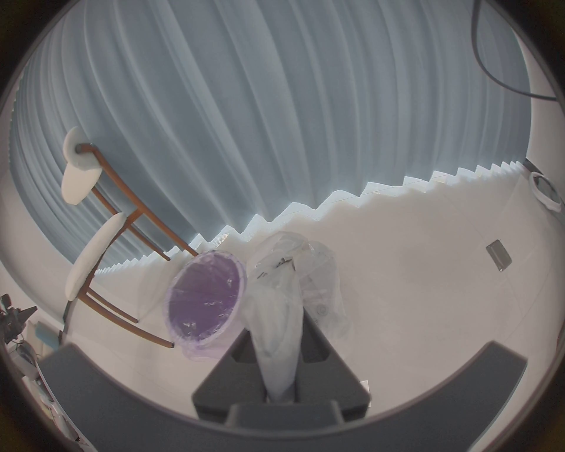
Not the pixel distance, the real one: how far is point (233, 149) from point (382, 291) (m)? No need to be exact. Number only.
0.66
Tell me which of point (186, 199) and point (256, 98) is more distant from the lens.
point (186, 199)
Between point (389, 294) and point (297, 91), how far is it (m)? No need to be exact. Number only.
0.64
